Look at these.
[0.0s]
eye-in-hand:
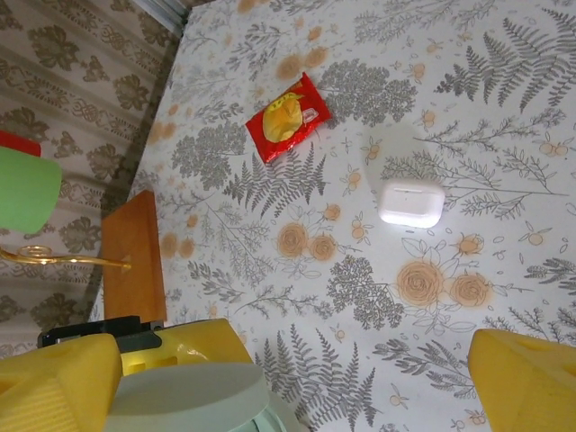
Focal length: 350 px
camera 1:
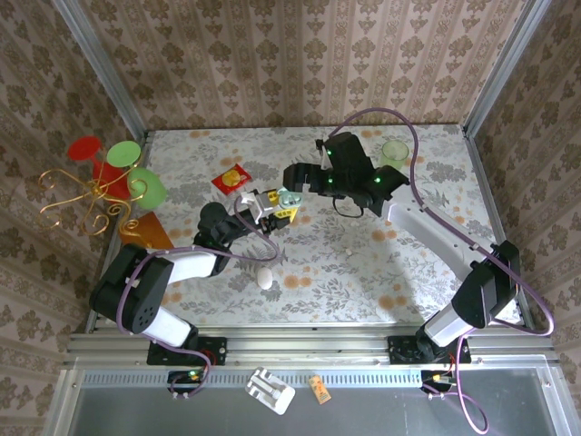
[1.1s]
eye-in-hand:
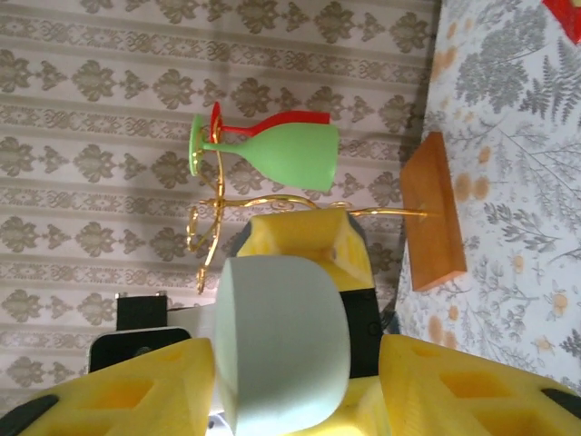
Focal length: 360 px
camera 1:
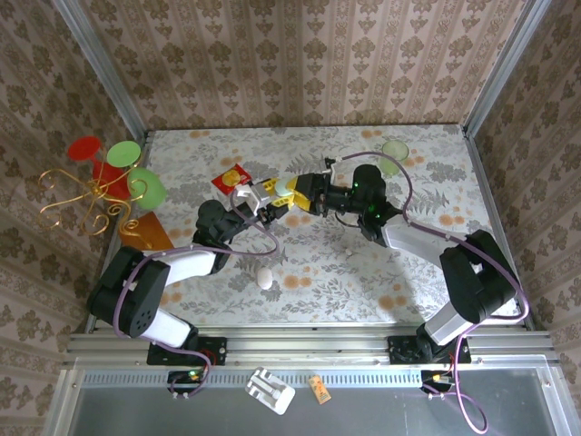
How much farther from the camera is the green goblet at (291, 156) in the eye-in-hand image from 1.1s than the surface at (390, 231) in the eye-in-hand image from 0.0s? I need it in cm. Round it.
7
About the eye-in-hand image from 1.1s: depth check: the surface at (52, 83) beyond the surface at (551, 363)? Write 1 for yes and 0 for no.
1
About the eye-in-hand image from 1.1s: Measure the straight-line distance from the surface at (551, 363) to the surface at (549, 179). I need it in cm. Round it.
16
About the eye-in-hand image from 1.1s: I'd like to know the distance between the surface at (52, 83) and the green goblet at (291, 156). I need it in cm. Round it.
48
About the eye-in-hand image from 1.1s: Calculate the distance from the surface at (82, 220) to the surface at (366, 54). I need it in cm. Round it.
60
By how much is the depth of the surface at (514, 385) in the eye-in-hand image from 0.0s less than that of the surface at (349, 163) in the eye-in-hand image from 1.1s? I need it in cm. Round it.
59
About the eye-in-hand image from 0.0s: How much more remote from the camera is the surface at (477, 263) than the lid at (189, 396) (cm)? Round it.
21
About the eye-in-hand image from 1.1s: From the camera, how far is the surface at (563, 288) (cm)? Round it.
30
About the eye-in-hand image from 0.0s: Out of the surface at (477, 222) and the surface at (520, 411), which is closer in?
surface at (520, 411)
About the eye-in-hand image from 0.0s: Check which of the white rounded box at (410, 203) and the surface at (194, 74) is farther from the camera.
surface at (194, 74)
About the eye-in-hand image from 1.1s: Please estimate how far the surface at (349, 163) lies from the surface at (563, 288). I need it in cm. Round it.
43
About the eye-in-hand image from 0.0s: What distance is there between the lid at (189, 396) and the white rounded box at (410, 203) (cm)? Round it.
27
